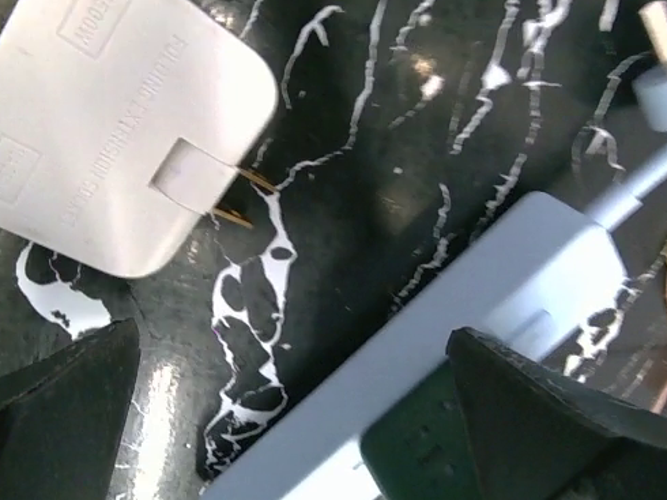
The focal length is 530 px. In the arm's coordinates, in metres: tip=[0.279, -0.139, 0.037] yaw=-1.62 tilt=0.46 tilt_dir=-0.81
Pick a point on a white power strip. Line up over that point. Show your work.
White power strip: at (547, 267)
Where the gripper would land: (271, 284)
Offset right in the picture ≈ 0.080 m
Offset up in the picture ≈ 0.009 m
Picture right, in the arm's axes = (cos(yaw), sin(yaw)) = (cos(-1.62), sin(-1.62)) = (-0.049, -0.999)
Picture up, in the arm's axes = (-sin(yaw), cos(yaw)) = (0.999, -0.049)
Move = offset right * picture right + offset up * picture up = 0.080 * (-0.049, -0.999) + 0.009 * (0.999, -0.049) = (0.005, -0.080) m
Target = tip + move = (0.279, -0.139) + (0.005, -0.080) = (0.284, -0.219) m
Length of the move = sqrt(0.005^2 + (-0.080)^2) = 0.080 m
Lined up before moving (within 0.02 m)? 0.080 >= 0.02, so no
